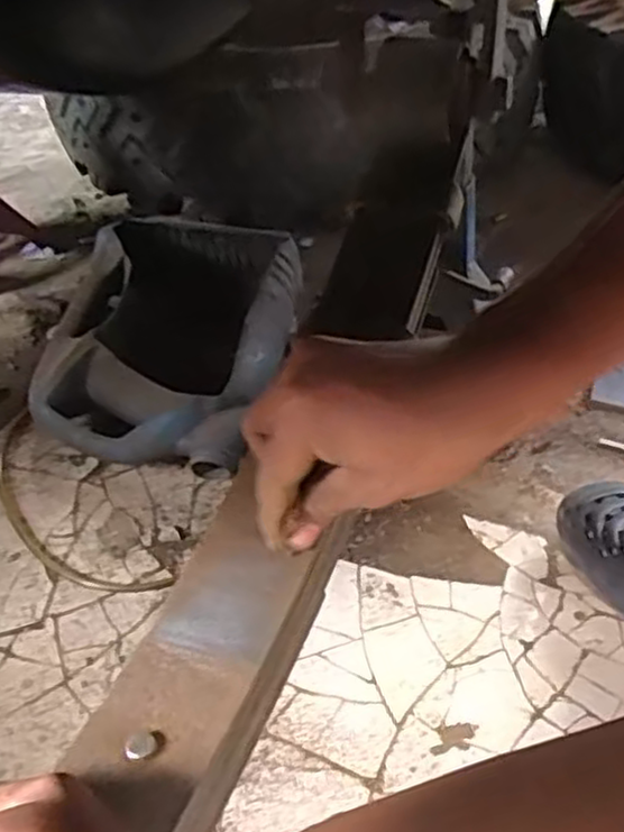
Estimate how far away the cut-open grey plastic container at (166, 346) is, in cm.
89.0
